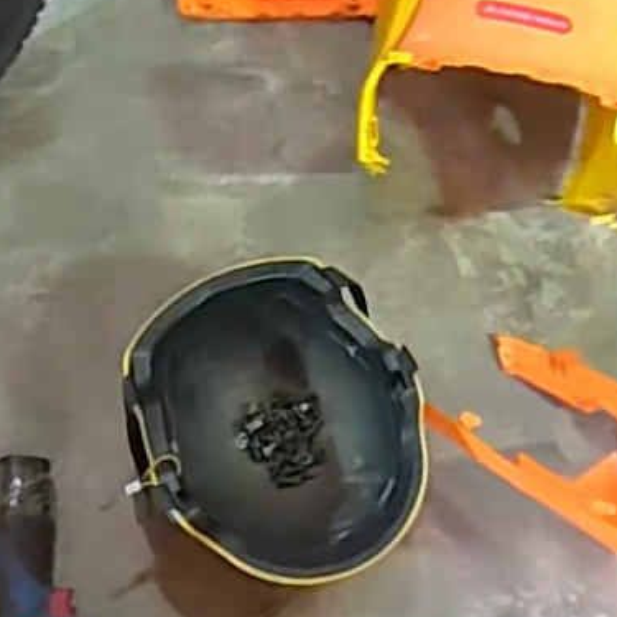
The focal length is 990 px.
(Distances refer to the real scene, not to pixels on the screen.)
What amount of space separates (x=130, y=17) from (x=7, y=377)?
0.462m

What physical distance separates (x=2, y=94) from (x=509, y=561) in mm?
703

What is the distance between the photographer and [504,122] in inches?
43.73

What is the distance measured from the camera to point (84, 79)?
1.077 m

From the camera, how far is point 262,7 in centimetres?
115.6

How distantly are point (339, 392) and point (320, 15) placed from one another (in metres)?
0.550

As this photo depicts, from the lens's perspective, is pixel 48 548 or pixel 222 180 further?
pixel 222 180

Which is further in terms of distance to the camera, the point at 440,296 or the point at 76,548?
the point at 440,296

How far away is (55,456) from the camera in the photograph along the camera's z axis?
0.873 m

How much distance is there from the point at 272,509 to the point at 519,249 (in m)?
0.402

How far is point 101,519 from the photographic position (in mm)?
854

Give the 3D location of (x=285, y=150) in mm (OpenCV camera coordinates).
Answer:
(-25, -171, 1070)

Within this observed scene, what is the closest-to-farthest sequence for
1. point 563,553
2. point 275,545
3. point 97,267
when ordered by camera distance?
point 275,545 < point 563,553 < point 97,267

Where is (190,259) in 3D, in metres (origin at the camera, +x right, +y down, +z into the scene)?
(-0.121, -0.050, 1.001)

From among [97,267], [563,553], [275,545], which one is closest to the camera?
[275,545]

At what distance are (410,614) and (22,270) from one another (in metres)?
0.487

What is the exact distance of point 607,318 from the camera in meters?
1.026

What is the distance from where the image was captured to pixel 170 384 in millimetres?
808

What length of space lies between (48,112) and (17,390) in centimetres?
32.4

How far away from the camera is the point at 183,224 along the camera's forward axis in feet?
3.342

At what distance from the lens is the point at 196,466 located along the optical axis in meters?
0.813

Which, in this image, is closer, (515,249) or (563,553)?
(563,553)

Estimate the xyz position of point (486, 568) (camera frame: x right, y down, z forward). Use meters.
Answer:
(0.151, 0.223, 0.867)
